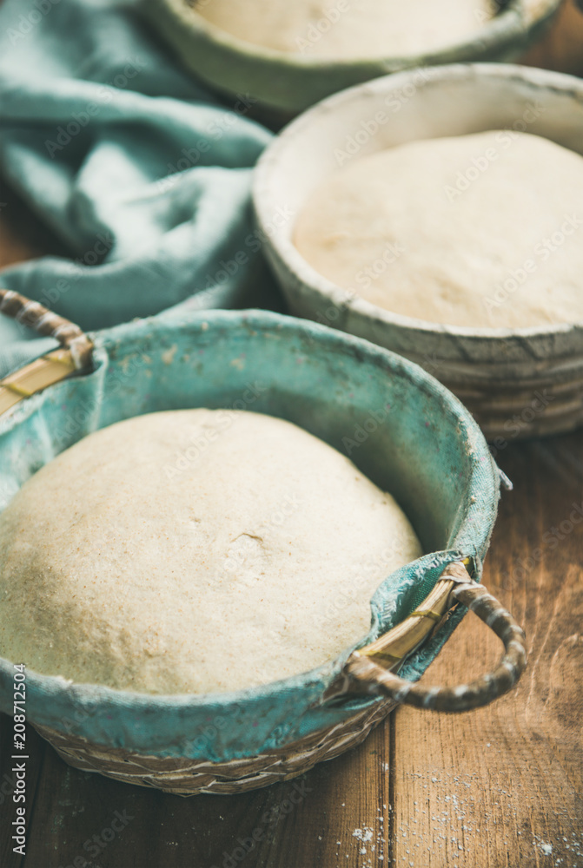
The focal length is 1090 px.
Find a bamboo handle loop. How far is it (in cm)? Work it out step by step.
Position in the image: (447, 696)
Endpoints: (348, 689), (519, 627)
Size in the image = √((519 - 348)² + (689 - 627)²) = 182 px
Real size ≈ 8.5 cm
Distance = focal length · real size / size in the image = 1090 · 8.5 / 182 = 50.9 cm
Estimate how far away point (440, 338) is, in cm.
71.8
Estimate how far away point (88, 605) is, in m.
0.604
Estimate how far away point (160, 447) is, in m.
0.692
